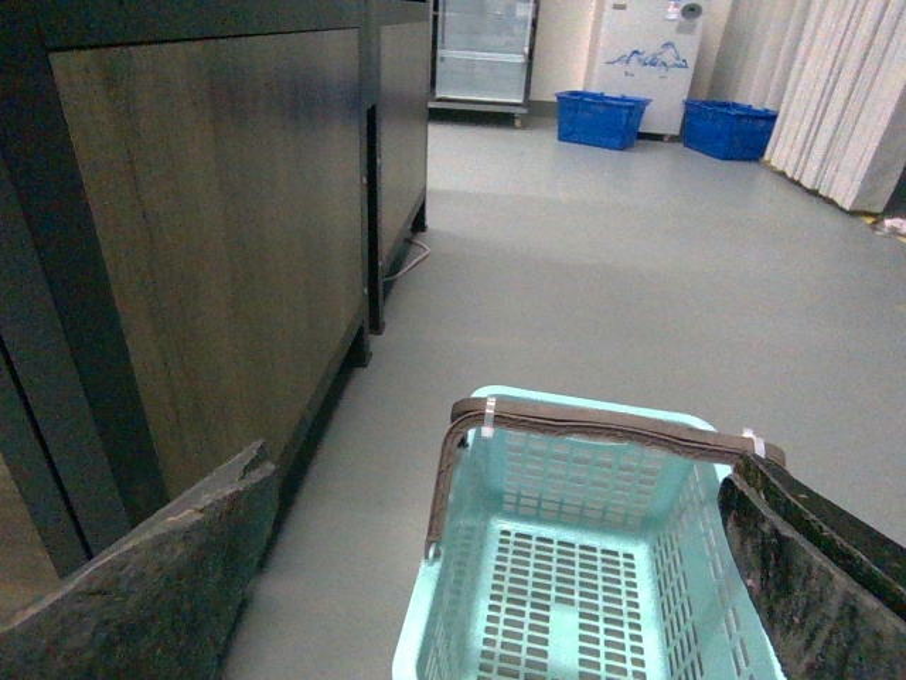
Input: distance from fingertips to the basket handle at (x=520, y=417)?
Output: 37.7 cm.
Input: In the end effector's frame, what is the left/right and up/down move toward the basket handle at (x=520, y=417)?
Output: Right 4.8 cm, then down 21.8 cm.
